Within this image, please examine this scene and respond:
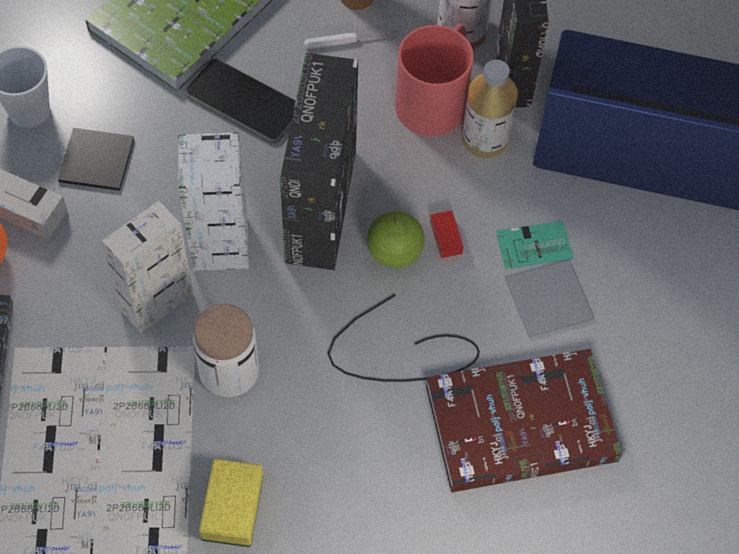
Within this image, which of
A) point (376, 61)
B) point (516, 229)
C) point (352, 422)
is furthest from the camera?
point (376, 61)

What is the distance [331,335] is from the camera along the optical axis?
1729 mm

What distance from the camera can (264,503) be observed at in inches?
64.15

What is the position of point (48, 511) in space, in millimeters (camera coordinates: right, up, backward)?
(-354, -260, -1619)

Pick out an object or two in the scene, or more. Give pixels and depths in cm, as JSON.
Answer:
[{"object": "phone", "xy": [242, 100], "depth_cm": 187.5}, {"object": "book", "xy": [522, 420], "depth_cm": 165.8}]

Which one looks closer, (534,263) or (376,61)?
(534,263)

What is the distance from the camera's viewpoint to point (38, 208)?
1.761m

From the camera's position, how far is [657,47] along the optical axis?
1.925 metres

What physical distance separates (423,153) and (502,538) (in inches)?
20.09

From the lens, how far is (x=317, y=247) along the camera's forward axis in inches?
67.96

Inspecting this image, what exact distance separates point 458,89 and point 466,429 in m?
0.426

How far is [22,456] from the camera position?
164.9 cm

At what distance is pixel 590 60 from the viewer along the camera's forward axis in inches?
75.32

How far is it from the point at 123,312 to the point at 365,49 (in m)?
0.487

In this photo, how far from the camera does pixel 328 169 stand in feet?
5.275

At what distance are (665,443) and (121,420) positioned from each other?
2.040 ft

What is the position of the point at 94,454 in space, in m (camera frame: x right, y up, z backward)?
(-0.310, -0.200, -1.652)

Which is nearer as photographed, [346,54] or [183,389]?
[183,389]
